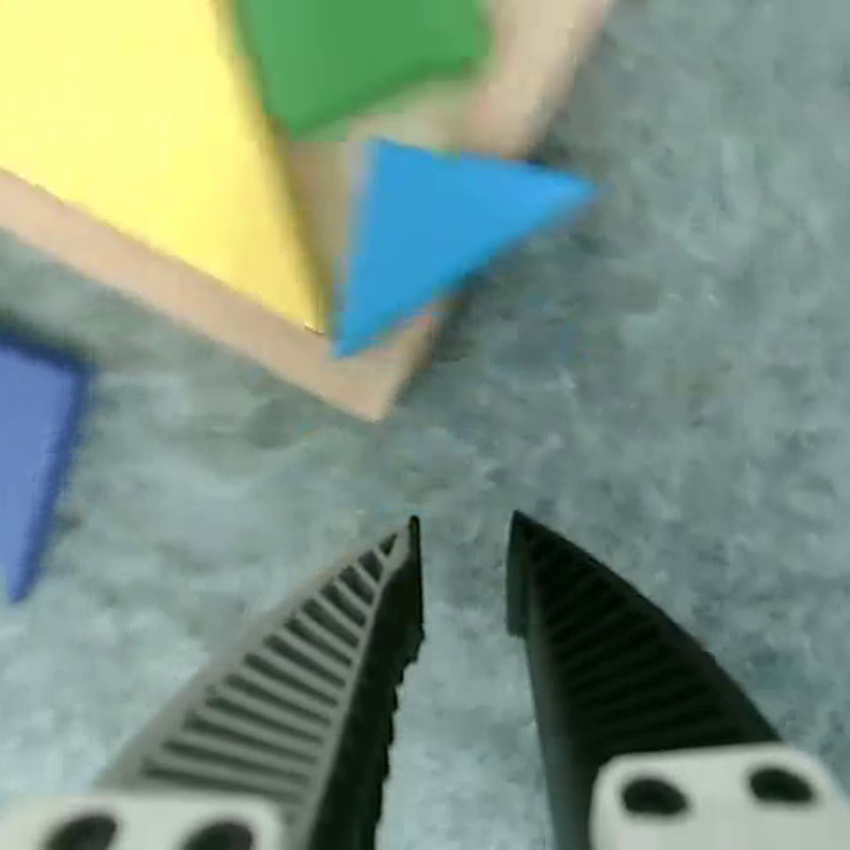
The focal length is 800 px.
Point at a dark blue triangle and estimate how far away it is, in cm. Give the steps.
Location: (15, 394)
Opposite edges: (19, 344), (19, 599)
Apparent span = 599 − 344 = 255 px
Real span ≈ 4.9 cm
Distance = focal length × real span / apparent span = 800 × 4.9 / 255 = 15.4 cm
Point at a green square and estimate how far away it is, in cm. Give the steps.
Location: (330, 57)
Opposite edges: (255, 68), (473, 68)
Apparent span = 473 − 255 = 218 px
Real span ≈ 3.3 cm
Distance = focal length × real span / apparent span = 800 × 3.3 / 218 = 12.1 cm
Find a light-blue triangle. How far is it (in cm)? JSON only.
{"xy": [436, 216], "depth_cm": 11.9}
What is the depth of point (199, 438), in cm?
14.6
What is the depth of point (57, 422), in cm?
14.2
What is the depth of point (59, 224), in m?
0.135
